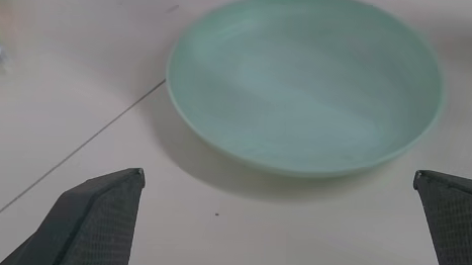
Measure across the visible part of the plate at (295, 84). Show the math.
Physical size ≈ 18.7 cm
Opposite edges: (167, 84), (443, 84)
Size in the image = 443 - 167 = 276 px
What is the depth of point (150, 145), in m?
0.274
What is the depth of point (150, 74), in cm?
32.3
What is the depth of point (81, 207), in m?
0.073
